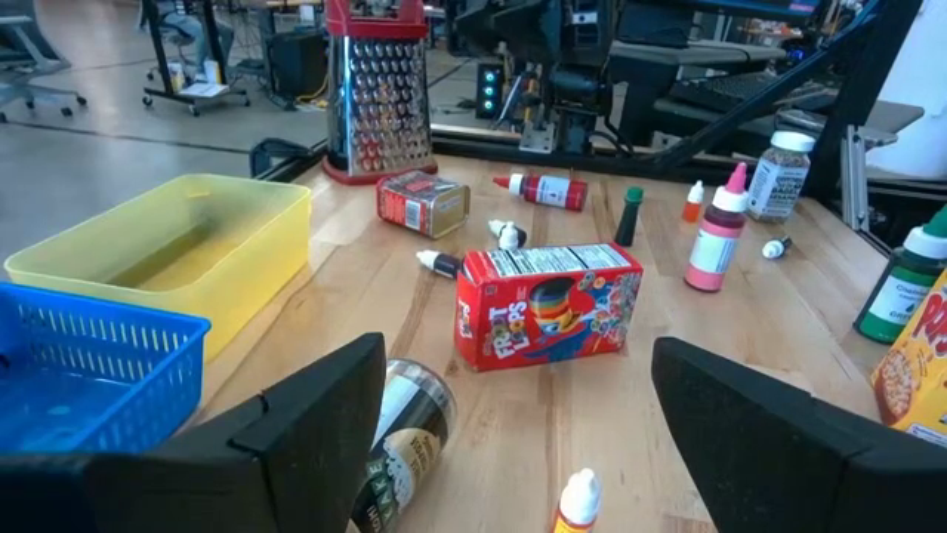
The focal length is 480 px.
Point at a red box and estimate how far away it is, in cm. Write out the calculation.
Location: (548, 296)
Opposite edges: (456, 312), (636, 300)
Size in pixels = √((636 − 456)² + (312 − 300)²) = 180 px
Real size ≈ 11.9 cm
Depth = focal length × real size / size in pixels = 480 × 11.9 / 180 = 31.7 cm
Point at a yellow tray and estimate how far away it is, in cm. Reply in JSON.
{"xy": [196, 250], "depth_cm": 39.2}
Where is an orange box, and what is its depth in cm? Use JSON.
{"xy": [909, 376], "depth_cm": 28.7}
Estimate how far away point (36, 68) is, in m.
2.80
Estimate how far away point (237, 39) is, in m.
3.13
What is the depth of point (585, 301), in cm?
30.6
